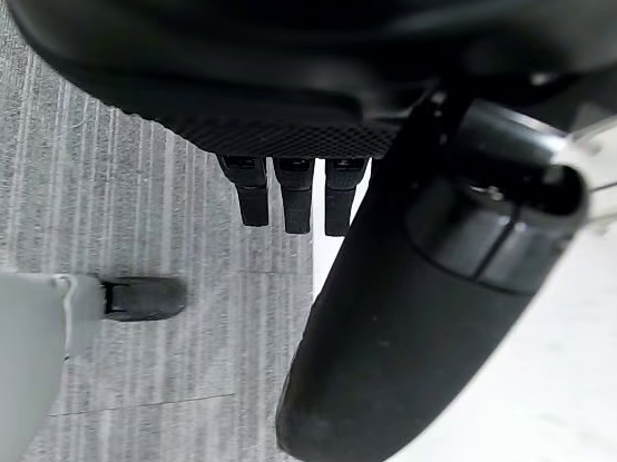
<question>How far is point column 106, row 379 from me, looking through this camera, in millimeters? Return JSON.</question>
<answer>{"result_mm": 507}</answer>
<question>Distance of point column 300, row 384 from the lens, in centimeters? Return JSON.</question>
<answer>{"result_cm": 6.6}</answer>
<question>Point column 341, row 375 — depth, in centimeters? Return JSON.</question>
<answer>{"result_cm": 5.9}</answer>
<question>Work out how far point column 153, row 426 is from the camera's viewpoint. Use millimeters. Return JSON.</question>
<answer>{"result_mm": 516}</answer>
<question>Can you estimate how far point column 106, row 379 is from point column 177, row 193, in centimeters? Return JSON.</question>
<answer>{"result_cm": 31.7}</answer>
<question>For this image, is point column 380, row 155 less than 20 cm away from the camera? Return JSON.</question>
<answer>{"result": true}</answer>
